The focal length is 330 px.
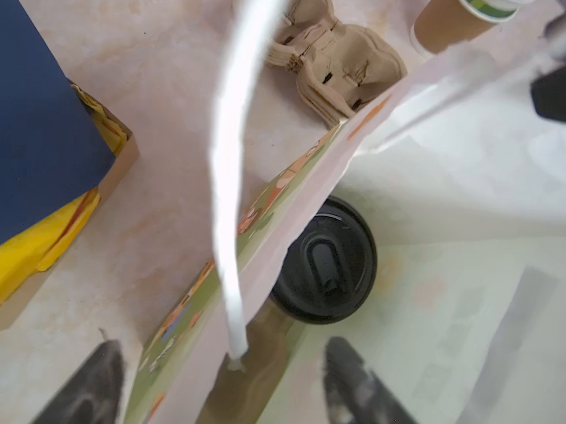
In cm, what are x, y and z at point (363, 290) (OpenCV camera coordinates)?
(5.2, 4.9, 25.2)

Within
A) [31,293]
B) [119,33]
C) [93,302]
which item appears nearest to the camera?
[31,293]

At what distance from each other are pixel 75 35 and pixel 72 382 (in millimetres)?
405

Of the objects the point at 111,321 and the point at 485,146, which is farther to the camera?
the point at 111,321

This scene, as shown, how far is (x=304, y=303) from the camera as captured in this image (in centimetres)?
24.4

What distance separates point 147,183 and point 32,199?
112 millimetres

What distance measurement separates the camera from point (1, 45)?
0.24 m

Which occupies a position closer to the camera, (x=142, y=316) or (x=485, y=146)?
(x=485, y=146)

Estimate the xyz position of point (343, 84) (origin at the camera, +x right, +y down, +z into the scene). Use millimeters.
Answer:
(69, -147, 407)

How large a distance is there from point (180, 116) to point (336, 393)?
33.5 cm

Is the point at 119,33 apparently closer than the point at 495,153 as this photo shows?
No

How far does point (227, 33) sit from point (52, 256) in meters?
0.32

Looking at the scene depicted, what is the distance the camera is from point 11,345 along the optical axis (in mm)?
277

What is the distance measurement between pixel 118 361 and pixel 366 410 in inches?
2.62

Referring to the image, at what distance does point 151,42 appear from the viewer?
364 mm

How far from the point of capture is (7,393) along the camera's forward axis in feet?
0.89

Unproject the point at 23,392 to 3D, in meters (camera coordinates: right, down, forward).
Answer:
(-0.238, 0.155, 0.277)

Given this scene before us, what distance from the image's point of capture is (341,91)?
1.319 ft

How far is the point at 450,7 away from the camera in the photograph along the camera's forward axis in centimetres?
42.0

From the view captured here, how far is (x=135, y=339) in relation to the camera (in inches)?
12.45

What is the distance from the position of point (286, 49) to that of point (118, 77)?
0.647ft

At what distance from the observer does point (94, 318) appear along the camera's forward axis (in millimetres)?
305

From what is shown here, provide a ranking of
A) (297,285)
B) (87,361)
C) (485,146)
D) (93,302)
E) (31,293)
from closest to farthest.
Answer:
(87,361), (485,146), (297,285), (31,293), (93,302)
